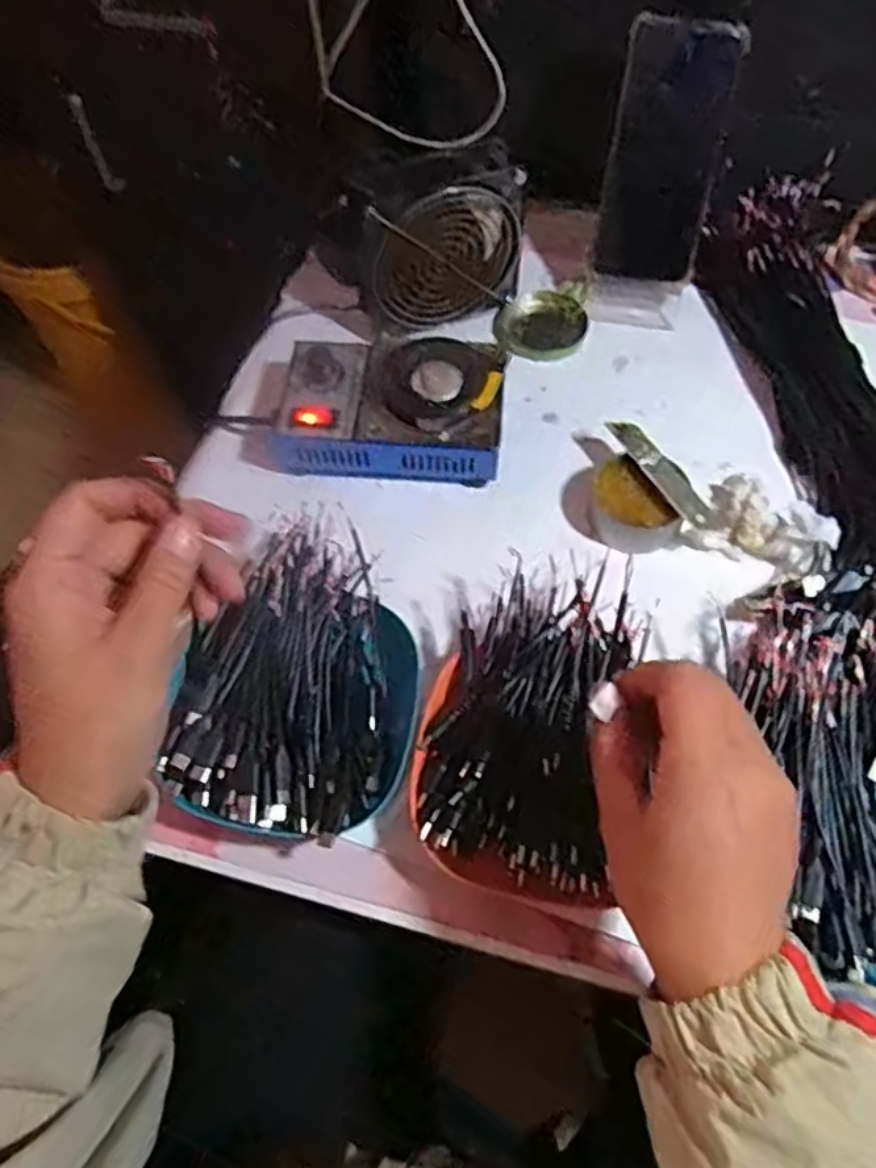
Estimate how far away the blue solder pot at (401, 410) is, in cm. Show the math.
Opposite edges: (279, 400), (502, 415)
Actual size parallel to the image plane ≈ 15.2 cm
Size in pixels = √((502 - 279)² + (415 - 400)²) = 224 px
Focal length ≈ 780 px
Depth = focal length · actual size / size in pixels = 780 · 15.2 / 224 = 52.9 cm
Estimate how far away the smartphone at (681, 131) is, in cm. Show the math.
Opposite edges: (693, 18), (644, 282)
Actual size parallel to the image plane ≈ 19.5 cm
Size in pixels = √((693 - 644)² + (282 - 18)²) = 269 px
Depth = focal length · actual size / size in pixels = 780 · 19.5 / 269 = 56.5 cm
